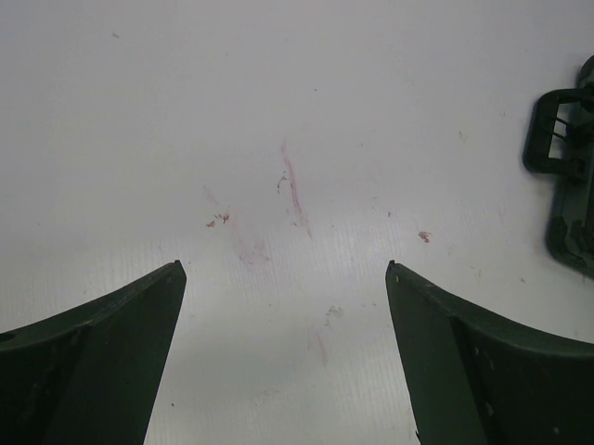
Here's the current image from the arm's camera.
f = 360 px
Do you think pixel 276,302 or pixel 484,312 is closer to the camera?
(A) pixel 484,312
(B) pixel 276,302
(A) pixel 484,312
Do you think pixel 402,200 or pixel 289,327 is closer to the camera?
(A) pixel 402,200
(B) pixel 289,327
(B) pixel 289,327
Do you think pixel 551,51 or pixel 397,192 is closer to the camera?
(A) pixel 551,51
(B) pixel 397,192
(B) pixel 397,192
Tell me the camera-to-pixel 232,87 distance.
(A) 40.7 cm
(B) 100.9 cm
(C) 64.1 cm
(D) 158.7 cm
(A) 40.7 cm
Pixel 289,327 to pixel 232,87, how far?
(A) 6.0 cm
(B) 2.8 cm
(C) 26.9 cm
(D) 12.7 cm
(C) 26.9 cm
